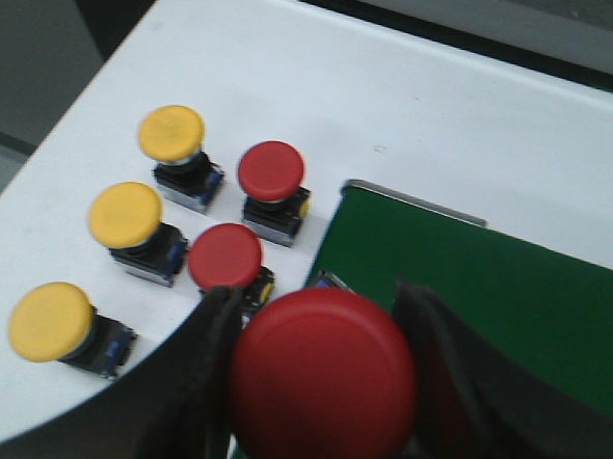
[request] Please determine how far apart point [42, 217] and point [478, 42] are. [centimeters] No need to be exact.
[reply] Close to 35 centimeters.
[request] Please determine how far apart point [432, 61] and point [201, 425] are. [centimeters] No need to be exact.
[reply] Close to 38 centimeters.
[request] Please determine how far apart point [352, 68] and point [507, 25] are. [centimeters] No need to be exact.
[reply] Close to 12 centimeters.
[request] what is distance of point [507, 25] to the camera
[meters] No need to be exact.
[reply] 0.38 meters from the camera.
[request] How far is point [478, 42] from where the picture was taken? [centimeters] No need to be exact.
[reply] About 41 centimeters from the camera.
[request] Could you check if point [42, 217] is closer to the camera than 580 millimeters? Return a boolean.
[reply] True
